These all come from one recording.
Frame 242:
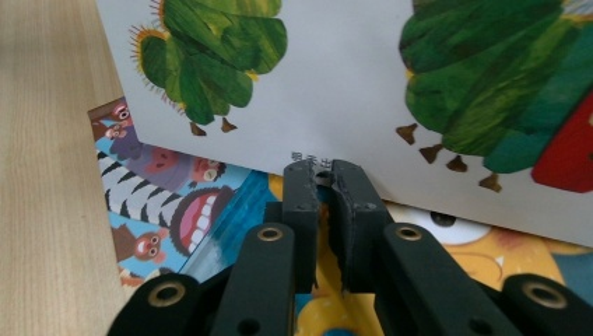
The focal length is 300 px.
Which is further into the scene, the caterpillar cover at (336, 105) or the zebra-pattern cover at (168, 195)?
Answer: Looks like the zebra-pattern cover.
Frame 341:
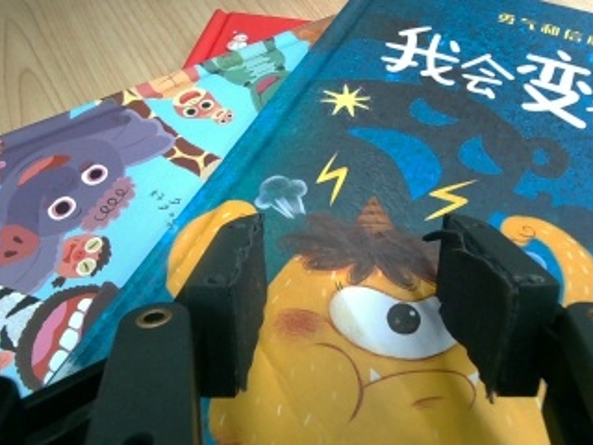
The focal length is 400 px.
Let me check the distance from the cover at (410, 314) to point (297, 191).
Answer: It's about 5.0cm.
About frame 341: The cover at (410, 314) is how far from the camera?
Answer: Close to 10.3cm.
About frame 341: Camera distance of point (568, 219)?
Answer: Estimated at 11.5cm.
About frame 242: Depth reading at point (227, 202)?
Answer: The camera is 12.7cm from point (227, 202).
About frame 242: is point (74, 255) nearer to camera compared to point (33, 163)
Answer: Yes
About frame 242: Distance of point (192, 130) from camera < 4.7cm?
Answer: No
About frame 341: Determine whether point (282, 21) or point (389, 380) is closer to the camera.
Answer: That would be point (389, 380).
